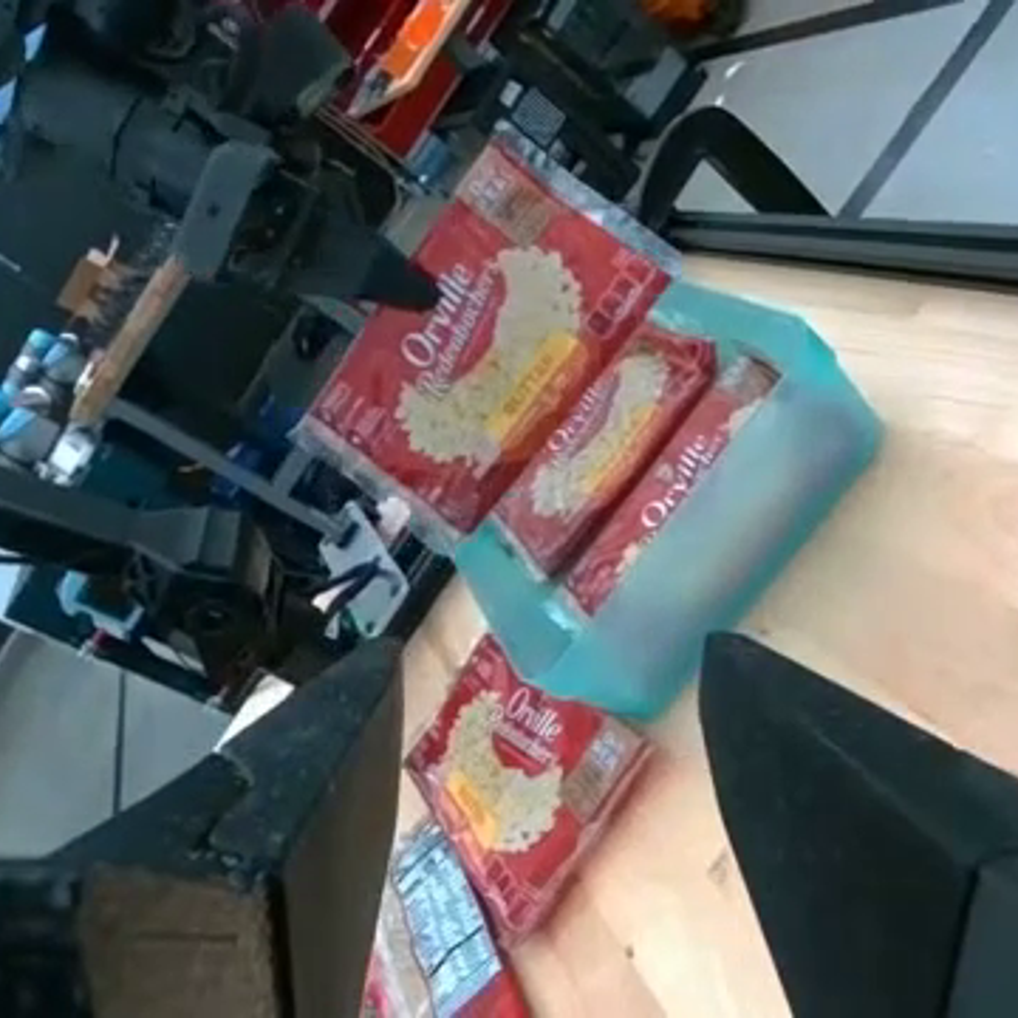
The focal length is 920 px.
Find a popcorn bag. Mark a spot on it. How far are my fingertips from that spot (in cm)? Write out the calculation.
Where the fingertips would meet: pixel (546, 669), depth ≈ 10.9 cm
Popcorn bag: pixel (634, 405), depth ≈ 51.9 cm
Forward = object depth - fingertip depth = 51.9 - 10.9 = 41.0 cm
Right of the fingertips ≈ 9.0 cm
Down from the fingertips ≈ -8.0 cm
Distance = √(forward² + right² + down²) = √(41.0² + 9.0² + (-8.0)²) = 42.7 cm
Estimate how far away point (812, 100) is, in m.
2.114
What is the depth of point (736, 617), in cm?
39.3
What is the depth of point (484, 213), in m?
0.435
